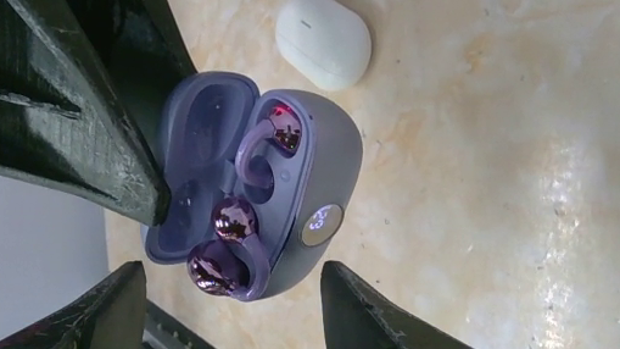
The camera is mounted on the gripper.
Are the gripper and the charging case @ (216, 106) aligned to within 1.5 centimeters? No
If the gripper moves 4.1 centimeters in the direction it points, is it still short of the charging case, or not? No
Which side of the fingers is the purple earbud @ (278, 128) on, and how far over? Right by 1.2 centimeters
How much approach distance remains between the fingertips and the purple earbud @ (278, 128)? Approximately 2.0 centimeters
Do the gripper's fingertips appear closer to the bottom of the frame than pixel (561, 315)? No
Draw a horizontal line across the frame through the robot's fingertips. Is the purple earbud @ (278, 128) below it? No
